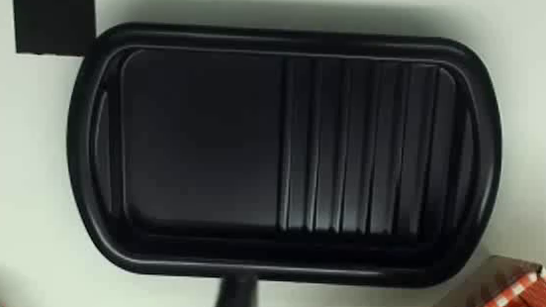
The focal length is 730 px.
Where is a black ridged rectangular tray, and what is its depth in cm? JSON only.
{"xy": [287, 152], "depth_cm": 45.2}
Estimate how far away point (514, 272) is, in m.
0.402
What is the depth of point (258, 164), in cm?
45.5
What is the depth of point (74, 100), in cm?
43.0
